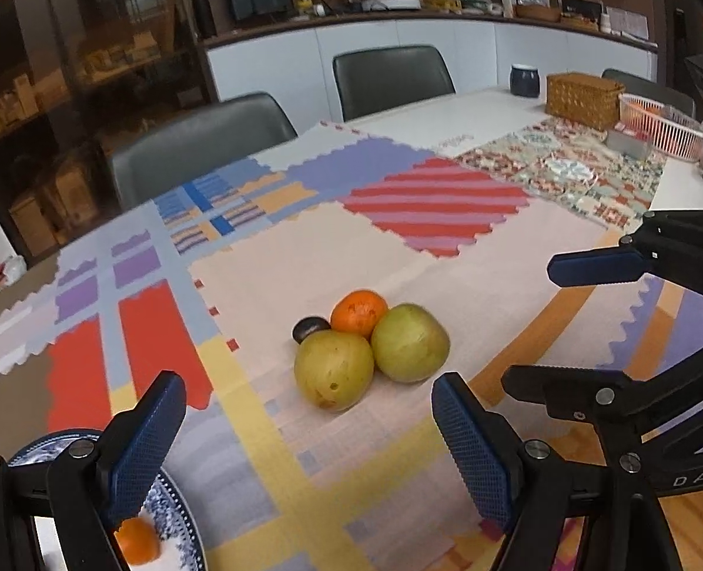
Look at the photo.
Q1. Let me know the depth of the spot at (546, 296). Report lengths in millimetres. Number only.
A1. 274

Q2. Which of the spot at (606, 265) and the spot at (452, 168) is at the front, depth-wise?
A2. spot at (606, 265)

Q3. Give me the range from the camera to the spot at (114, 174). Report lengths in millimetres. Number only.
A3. 517

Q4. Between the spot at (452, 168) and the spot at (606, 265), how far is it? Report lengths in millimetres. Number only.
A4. 361

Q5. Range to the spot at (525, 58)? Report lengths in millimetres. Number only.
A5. 1489

